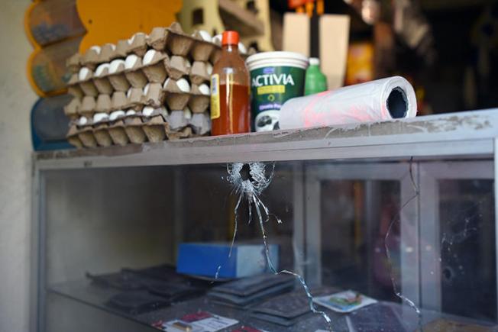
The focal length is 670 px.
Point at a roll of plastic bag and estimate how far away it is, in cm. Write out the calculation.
Pixel: (351, 105)
Endpoints: (281, 116), (414, 95)
Span in the image = √((414 − 281)² + (116 − 95)²) = 135 px
True span ≈ 20.9 cm
Distance from the camera = focal length × true span / span in the image = 670 × 20.9 / 135 = 103.7 cm
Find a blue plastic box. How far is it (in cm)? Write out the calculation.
Pixel: (220, 257)
Endpoints: (177, 259), (277, 259)
Span in the image = 277 − 177 = 100 px
True span ≈ 23.1 cm
Distance from the camera = focal length × true span / span in the image = 670 × 23.1 / 100 = 154.8 cm
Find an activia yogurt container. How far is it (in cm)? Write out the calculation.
Pixel: (274, 85)
Endpoints: (257, 130), (286, 51)
Span in the image = √((286 − 257)² + (130 − 51)²) = 84 px
True span ≈ 15.2 cm
Distance from the camera = focal length × true span / span in the image = 670 × 15.2 / 84 = 121.2 cm
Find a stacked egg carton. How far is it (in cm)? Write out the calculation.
Pixel: (141, 88)
Endpoints: (68, 114), (219, 55)
Span in the image = √((219 − 68)² + (114 − 55)²) = 162 px
True span ≈ 30.3 cm
Distance from the camera = focal length × true span / span in the image = 670 × 30.3 / 162 = 125.3 cm
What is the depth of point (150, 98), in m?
1.22
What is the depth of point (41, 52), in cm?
151.9
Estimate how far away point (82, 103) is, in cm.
134.7
